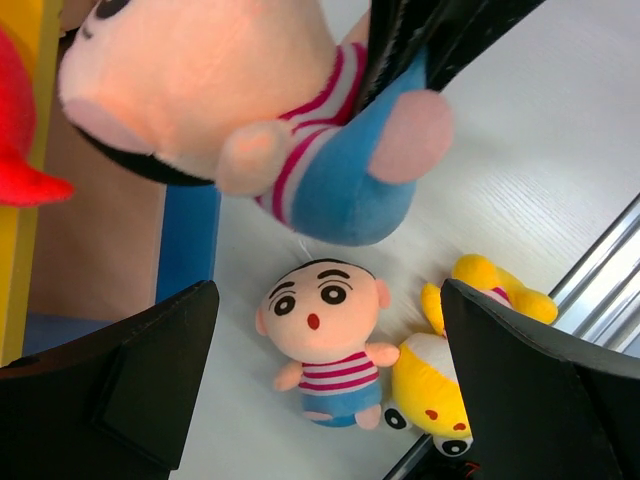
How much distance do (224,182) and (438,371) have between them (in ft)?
0.988

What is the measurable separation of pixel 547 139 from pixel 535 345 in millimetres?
431

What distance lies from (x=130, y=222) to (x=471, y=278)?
12.23 inches

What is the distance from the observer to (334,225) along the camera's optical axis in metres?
0.139

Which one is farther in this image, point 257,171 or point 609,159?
point 609,159

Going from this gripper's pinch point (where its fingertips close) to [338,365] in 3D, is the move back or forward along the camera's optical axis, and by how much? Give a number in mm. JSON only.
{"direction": "forward", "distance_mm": 230}

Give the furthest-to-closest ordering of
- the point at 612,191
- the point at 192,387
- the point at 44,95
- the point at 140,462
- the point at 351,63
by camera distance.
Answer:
the point at 612,191
the point at 44,95
the point at 351,63
the point at 192,387
the point at 140,462

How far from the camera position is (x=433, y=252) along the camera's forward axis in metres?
0.442

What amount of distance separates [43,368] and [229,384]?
1.383ft

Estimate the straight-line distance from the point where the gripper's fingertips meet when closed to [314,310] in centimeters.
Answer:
21.5

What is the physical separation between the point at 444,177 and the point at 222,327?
1.025ft

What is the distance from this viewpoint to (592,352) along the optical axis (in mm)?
79

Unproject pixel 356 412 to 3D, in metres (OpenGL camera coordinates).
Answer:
(0.030, -0.167, -0.377)

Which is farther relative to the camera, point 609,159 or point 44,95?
point 609,159

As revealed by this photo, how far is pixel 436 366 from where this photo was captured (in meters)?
0.362

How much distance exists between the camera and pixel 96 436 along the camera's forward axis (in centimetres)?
7.5

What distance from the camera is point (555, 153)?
434 mm

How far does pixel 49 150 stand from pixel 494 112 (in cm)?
45.4

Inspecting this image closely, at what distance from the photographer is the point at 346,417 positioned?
1.244ft

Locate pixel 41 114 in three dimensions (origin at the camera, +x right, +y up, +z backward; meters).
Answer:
(-0.150, 0.067, -0.205)

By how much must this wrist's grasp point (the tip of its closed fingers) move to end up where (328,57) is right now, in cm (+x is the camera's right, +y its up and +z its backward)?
(0.0, 9.0, -0.2)

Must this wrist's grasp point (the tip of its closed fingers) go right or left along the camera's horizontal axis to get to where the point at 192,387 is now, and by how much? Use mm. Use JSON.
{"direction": "left", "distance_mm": 44}

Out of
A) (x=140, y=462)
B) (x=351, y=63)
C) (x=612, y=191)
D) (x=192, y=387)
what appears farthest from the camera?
(x=612, y=191)

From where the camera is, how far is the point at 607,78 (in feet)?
1.421

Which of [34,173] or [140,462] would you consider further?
[34,173]

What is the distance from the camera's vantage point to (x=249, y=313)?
46.1 cm

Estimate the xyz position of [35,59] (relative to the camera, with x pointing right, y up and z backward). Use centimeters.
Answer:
(-15.0, 9.4, -20.0)
